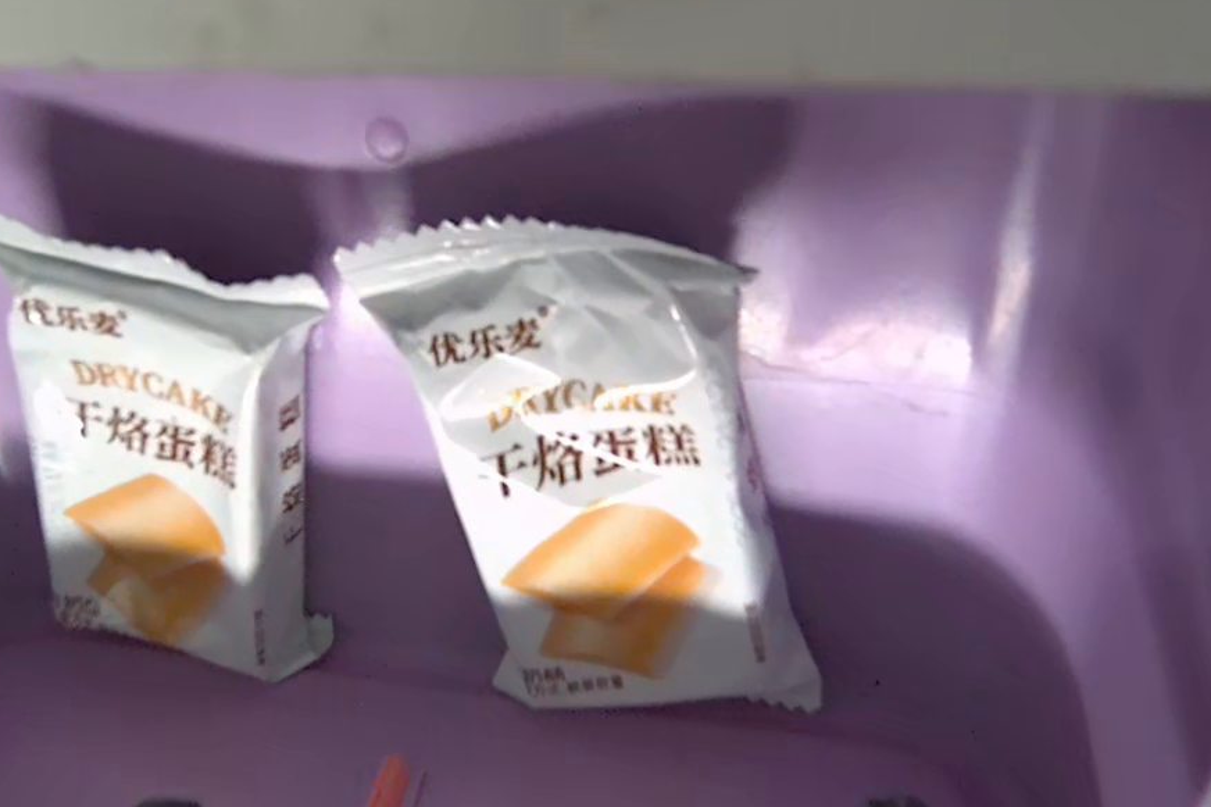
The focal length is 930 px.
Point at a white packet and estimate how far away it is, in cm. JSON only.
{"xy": [564, 332], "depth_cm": 14.1}
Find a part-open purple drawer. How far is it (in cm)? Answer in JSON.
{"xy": [1064, 367], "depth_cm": 13.8}
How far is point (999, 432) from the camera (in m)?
0.150
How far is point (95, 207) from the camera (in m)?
0.165
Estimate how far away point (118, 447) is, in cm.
16.1
